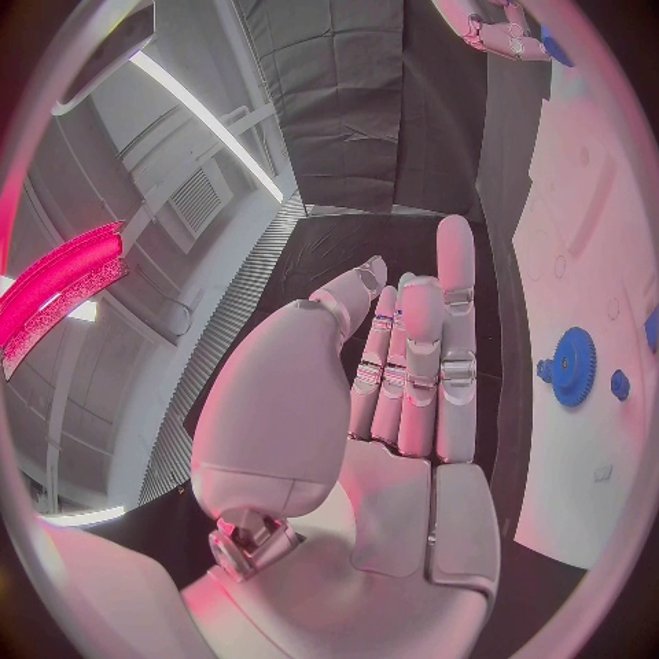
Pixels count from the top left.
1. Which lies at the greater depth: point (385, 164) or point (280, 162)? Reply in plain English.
Given point (385, 164) and point (280, 162), the farther one from the lens is point (280, 162).
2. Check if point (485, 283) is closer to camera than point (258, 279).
yep
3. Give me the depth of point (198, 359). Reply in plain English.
The estimated depth of point (198, 359) from the camera is 128.8 centimeters.
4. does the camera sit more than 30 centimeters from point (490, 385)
yep
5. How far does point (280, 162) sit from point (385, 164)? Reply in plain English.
distance from point (385, 164) to point (280, 162) is roughly 198.6 centimeters
